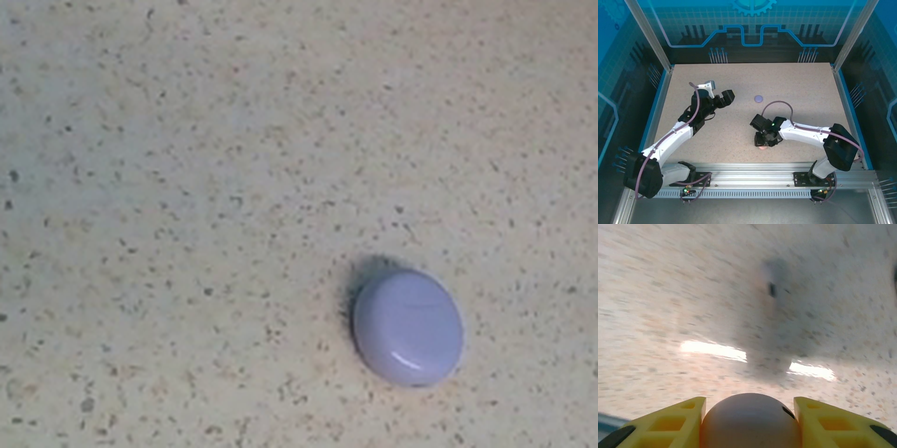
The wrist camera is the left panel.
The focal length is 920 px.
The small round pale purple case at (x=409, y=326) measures 5.0cm across.
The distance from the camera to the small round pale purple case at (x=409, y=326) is 36.6cm.
